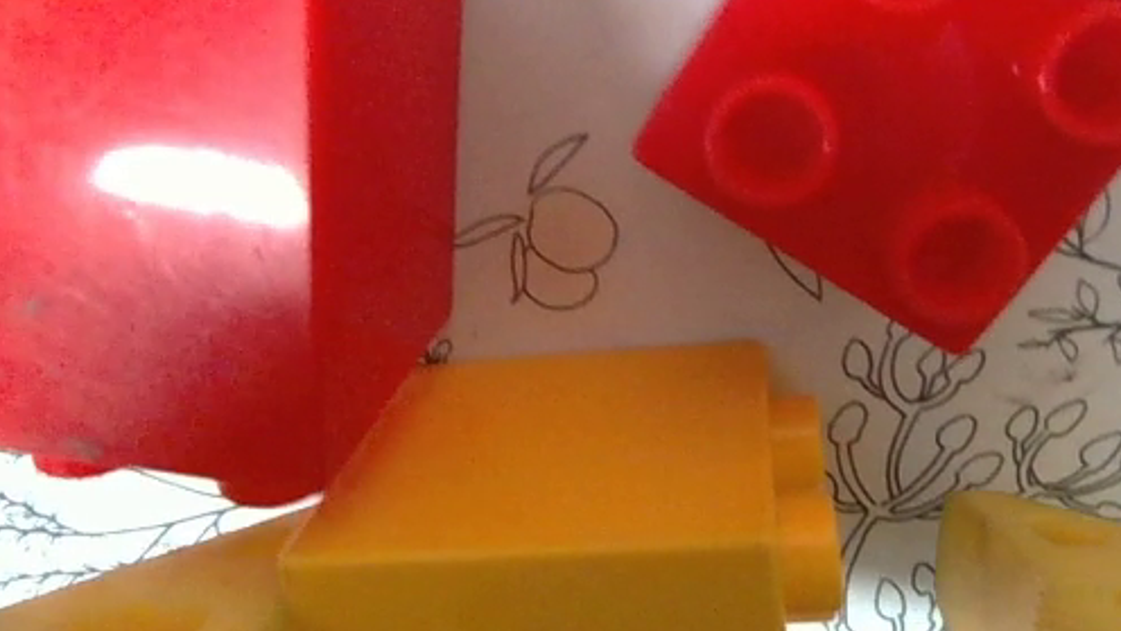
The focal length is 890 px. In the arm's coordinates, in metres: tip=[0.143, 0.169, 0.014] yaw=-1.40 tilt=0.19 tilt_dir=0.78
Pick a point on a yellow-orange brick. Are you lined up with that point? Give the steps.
Yellow-orange brick: pixel (545, 552)
Spot straight below the gripper: (664, 537)
Gap right in the image ≈ -0.006 m
Gap up in the image ≈ 0.017 m
Image right, in the arm's axes = (cos(yaw), sin(yaw)) = (cos(-1.40), sin(-1.40)) = (0.170, -0.985)
Image up, in the arm's axes = (-sin(yaw), cos(yaw)) = (0.985, 0.170)
Move = gap right × image right + gap up × image up = -0.006 × (0.170, -0.985) + 0.017 × (0.985, 0.170) = (0.016, 0.009) m
Goal = tip + move = (0.143, 0.169) + (0.016, 0.009) = (0.159, 0.178) m
Distance to move = √(0.016² + 0.009²) = 0.018 m
Lined up (within 0.02 m)? 0.018 < 0.02, so yes
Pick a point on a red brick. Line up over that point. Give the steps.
Red brick: pixel (175, 204)
Spot straight below the gripper: (664, 537)
Gap right in the image ≈ -0.030 m
Gap up in the image ≈ 0.044 m
Image right, in the arm's axes = (cos(yaw), sin(yaw)) = (cos(-1.40), sin(-1.40)) = (0.170, -0.985)
Image up, in the arm's axes = (-sin(yaw), cos(yaw)) = (0.985, 0.170)
Move = gap right × image right + gap up × image up = -0.030 × (0.170, -0.985) + 0.044 × (0.985, 0.170) = (0.038, 0.037) m
Goal = tip + move = (0.143, 0.169) + (0.038, 0.037) = (0.181, 0.206) m
Distance to move = √(0.038² + 0.037²) = 0.053 m
Lined up already (within 0.02 m)? 0.053 ≥ 0.02, so no
